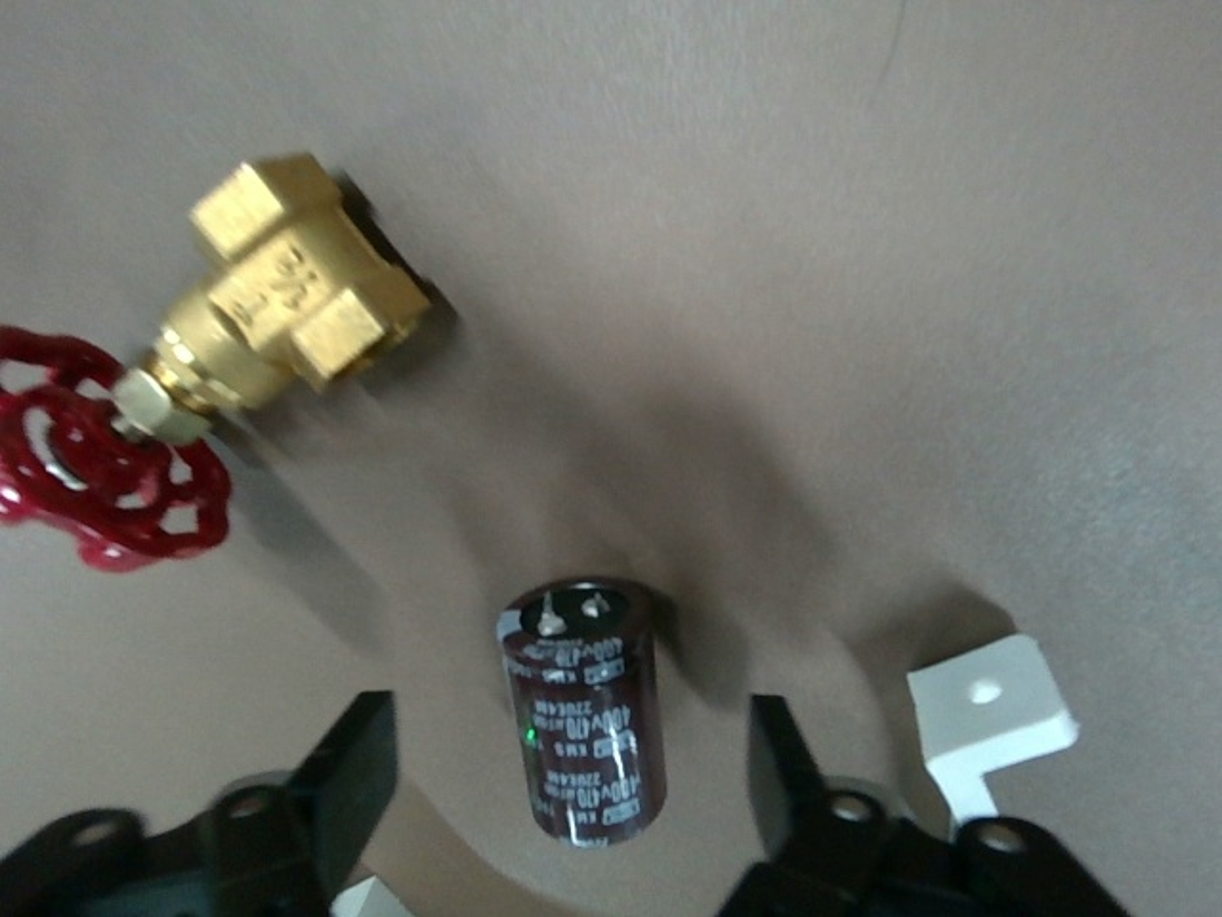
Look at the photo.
> Viewing this photo on a small screen that starts at the top and scrolls down, which of the electrolytic capacitor or the red handwheel comes into view first?
the red handwheel
> Which side of the photo is the red handwheel not on, left or right?
right
> Which way should the camera pan to bring the red handwheel to the centre of the view, left or right?
left
> Would the red handwheel have a bigger row number than the electrolytic capacitor in an image array where row 0 is the top?
no
